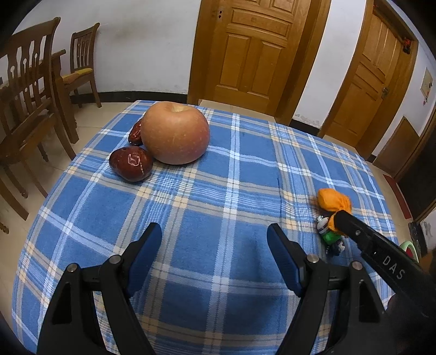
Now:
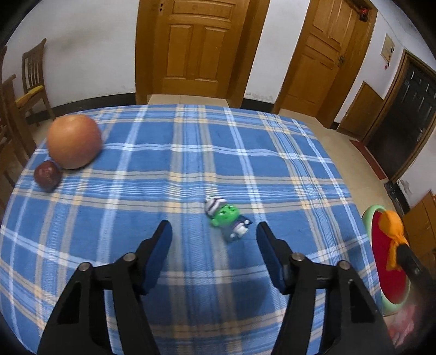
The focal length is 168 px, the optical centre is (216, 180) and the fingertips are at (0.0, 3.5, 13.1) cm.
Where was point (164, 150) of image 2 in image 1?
[273, 167]
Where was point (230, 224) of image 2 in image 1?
[334, 243]
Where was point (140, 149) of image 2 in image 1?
[248, 160]
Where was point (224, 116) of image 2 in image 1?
[309, 143]
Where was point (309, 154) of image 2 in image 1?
[370, 189]
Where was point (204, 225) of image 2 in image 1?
[314, 243]
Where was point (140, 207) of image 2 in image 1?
[262, 221]
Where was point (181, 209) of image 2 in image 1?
[296, 227]
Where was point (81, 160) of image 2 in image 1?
[190, 158]
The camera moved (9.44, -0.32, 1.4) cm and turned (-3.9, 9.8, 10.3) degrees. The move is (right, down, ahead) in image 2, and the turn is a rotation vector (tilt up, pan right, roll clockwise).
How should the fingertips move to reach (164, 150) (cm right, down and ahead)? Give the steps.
In image 1: (273, 167)
Lens distortion: small
Without the rotation = (273, 167) rotated by (3.9, -9.8, -10.3) degrees = (239, 149)
Disparity in x = 239 - 164 = 75 px
Pixels from centre = 239 - 216 = 23 px
Depth = (focal length * move right - pixels from centre * move ahead) / disparity = (168 * 9.44 - 23 * 1.4) / 75 = (1585.92 - 32.2) / 75 = 1553.72 / 75 = 20.7 cm
Right of the camera: about -6.6 cm
Down from the camera: about -3.8 cm
From the fingertips = (right, down, depth) - fingertips = (-6.6, -3.8, 20.7) - (0.0, 3.5, 13.1) = (-6.6, -7.3, 7.6) cm
Is that point where the fingertips would close? no
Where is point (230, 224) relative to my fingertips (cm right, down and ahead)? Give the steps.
In image 1: (334, 243)
Lens distortion: too large to triangulate
Depth by eye: about 14.1 cm
Right of the camera: about 1.3 cm
Down from the camera: about 3.8 cm
From the fingertips = (right, down, depth) - fingertips = (1.3, 3.8, 14.1) - (0.0, 3.5, 13.1) = (1.3, 0.3, 1.0) cm
Is that point where the fingertips would close? maybe
